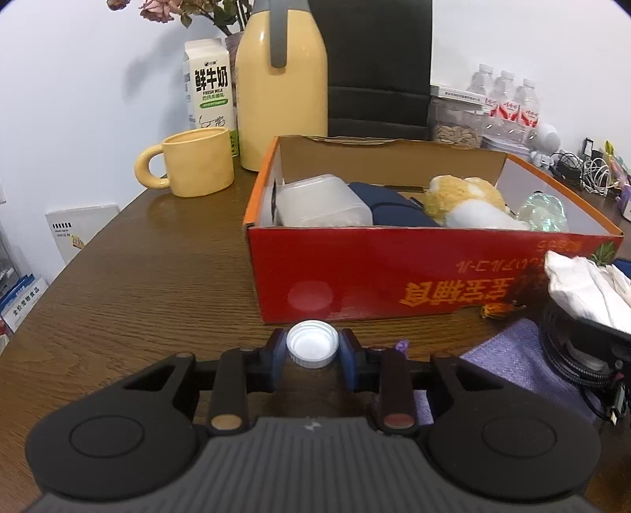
camera to the milk carton @ <208, 91> distance pls
No need to be exact.

About 42 centimetres.

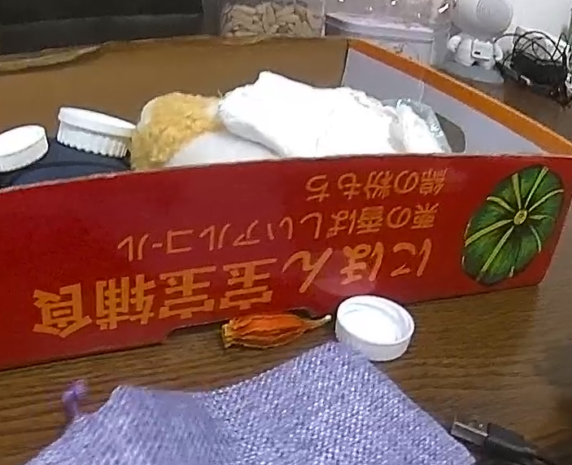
camera to the purple cloth pouch @ <233, 463> distance pls
No need to be exact.

About 16 centimetres.

